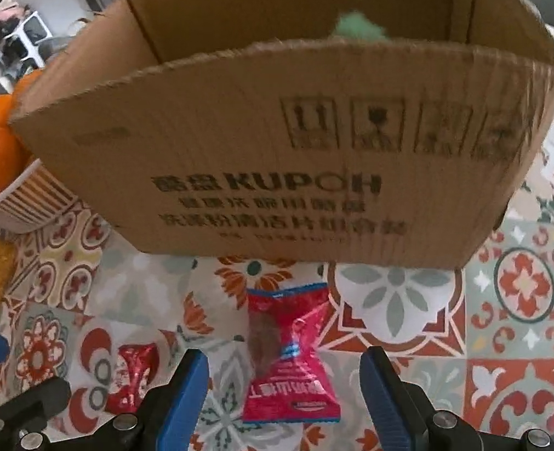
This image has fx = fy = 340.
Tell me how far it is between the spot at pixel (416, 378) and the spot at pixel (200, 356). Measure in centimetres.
about 12.7 centimetres
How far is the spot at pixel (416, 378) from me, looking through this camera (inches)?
about 6.5 inches
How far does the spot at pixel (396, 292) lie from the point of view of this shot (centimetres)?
about 19.4 centimetres
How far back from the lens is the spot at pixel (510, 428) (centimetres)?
about 13.4 centimetres
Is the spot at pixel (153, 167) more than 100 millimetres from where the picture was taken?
yes
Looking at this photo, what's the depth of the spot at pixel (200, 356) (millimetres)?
about 108 millimetres
